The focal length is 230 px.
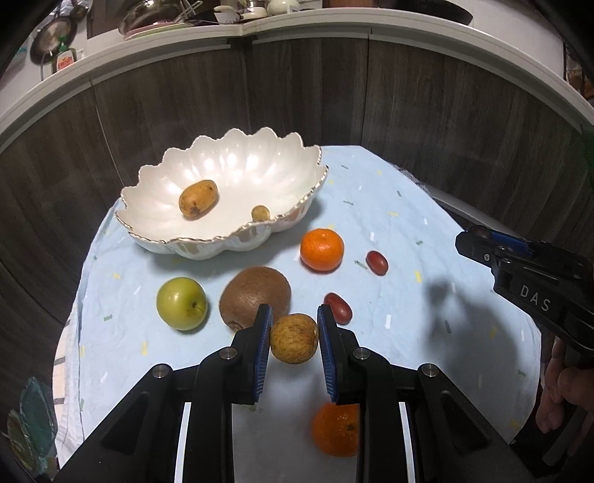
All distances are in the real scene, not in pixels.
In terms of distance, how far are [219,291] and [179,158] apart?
0.853 ft

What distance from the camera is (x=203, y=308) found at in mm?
188

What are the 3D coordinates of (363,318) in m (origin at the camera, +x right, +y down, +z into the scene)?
(0.063, 0.060, 0.197)

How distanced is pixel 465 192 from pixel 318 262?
16.36 inches

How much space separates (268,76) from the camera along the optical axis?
1.612ft

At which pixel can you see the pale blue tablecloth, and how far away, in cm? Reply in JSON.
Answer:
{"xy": [390, 208], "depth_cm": 30.3}

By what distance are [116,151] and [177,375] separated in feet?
1.774

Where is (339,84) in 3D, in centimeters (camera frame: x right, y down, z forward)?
(10.3, -38.4, 40.9)

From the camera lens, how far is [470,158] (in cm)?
33.4

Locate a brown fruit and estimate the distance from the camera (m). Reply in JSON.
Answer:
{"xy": [294, 338], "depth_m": 0.100}

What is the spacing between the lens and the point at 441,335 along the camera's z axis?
17.6 cm

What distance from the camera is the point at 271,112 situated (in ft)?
1.875

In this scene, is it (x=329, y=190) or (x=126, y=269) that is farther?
(x=329, y=190)

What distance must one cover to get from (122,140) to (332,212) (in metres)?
0.487

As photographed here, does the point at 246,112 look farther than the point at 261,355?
Yes

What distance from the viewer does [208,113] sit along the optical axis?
0.513 m

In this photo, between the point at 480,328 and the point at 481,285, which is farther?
the point at 481,285

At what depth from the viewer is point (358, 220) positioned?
287mm

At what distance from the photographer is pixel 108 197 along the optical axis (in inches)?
15.56
